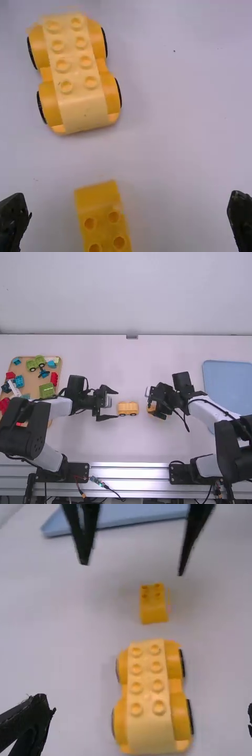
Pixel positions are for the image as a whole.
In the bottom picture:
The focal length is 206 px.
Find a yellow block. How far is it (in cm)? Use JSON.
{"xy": [154, 603], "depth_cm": 23.8}
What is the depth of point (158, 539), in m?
0.38
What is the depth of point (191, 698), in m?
0.18
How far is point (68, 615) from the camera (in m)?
0.28
